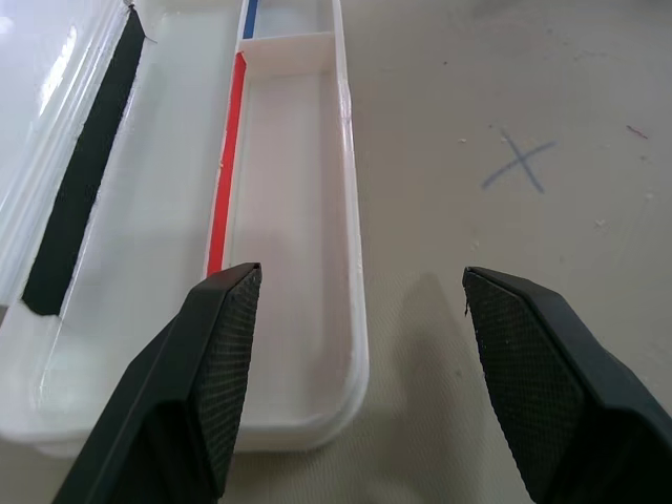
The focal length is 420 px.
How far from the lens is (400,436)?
0.101 meters

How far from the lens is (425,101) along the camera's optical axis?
0.162m

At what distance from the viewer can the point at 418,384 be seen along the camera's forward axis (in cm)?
10.7

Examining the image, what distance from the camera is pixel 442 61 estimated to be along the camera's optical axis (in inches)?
6.88

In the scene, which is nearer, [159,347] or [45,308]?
[159,347]

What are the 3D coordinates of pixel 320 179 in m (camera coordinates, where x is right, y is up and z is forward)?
(-0.005, 0.026, 0.146)

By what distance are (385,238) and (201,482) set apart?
85mm

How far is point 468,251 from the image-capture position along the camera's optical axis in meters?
0.127

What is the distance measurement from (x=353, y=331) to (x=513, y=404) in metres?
0.042

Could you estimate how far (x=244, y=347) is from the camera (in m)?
0.083

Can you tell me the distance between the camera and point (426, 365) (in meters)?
0.109

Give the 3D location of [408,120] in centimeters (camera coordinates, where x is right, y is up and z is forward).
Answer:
(2.8, 5.1, 15.7)

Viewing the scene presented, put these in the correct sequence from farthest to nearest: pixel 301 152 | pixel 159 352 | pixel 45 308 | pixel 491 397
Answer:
pixel 301 152 → pixel 45 308 → pixel 491 397 → pixel 159 352

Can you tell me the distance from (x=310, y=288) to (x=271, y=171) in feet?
0.157

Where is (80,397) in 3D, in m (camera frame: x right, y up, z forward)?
(-0.069, -0.039, 0.112)

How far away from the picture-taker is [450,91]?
0.165m

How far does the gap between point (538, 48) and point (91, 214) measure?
191 millimetres

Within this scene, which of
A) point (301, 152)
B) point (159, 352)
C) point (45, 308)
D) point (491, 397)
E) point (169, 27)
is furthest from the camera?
point (169, 27)

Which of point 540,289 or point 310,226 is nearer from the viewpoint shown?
point 540,289

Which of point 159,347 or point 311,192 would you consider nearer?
point 159,347

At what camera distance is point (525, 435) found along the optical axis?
0.071 metres

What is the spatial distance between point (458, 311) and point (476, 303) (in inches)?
0.70

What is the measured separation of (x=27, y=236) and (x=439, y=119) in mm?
141
